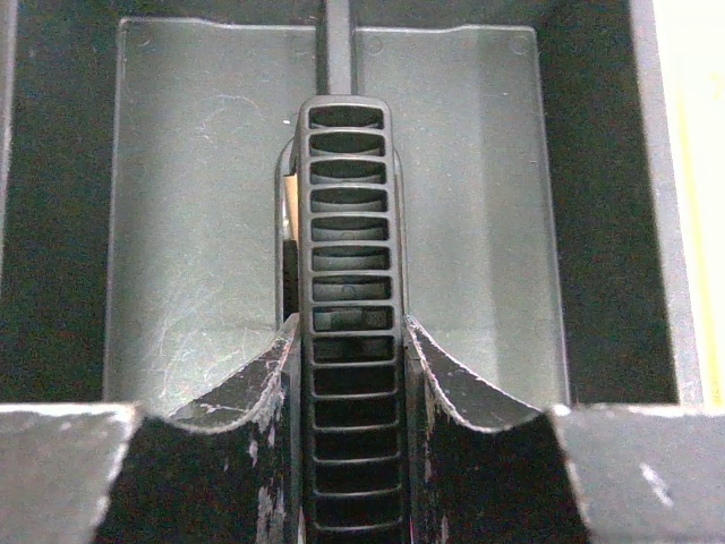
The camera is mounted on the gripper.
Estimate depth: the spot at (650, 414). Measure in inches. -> 1.3 inches
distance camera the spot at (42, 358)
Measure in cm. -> 12.9 centimeters
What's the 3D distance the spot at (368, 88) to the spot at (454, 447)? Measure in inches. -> 6.2 inches
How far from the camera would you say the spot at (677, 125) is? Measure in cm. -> 14.0 centimeters
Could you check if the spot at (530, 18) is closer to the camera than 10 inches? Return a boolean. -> True
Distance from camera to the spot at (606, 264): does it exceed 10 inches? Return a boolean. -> False
